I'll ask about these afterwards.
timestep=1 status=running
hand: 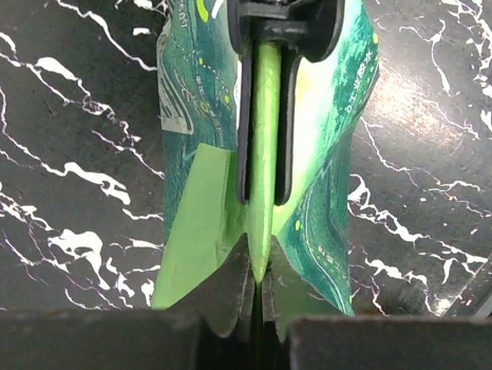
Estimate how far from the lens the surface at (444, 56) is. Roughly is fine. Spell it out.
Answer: Twenty-nine centimetres.
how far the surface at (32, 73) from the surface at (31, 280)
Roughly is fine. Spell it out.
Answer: Sixteen centimetres.
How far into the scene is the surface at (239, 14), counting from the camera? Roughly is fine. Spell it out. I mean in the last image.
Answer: Ten centimetres.
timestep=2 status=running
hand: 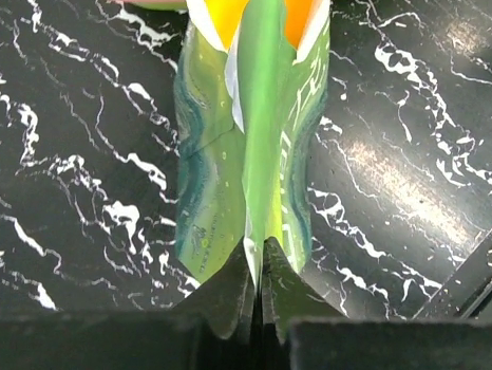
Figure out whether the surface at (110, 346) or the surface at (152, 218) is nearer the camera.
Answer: The surface at (110, 346).
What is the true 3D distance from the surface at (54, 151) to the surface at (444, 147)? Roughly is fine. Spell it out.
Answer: Forty centimetres.
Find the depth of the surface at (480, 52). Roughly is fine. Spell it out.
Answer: Forty centimetres.
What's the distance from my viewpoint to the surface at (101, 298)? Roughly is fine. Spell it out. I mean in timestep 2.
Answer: Forty-four centimetres.
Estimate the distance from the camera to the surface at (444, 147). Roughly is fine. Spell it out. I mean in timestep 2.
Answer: Forty centimetres.
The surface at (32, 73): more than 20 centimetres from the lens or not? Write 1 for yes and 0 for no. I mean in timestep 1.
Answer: 1
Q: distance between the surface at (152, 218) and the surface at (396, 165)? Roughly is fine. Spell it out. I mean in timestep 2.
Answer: Twenty-five centimetres.
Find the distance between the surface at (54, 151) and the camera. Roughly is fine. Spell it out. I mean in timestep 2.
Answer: Forty-five centimetres.
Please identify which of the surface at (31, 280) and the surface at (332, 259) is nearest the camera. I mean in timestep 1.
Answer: The surface at (332, 259).
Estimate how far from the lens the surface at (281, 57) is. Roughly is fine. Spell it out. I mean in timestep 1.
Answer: Eleven centimetres.
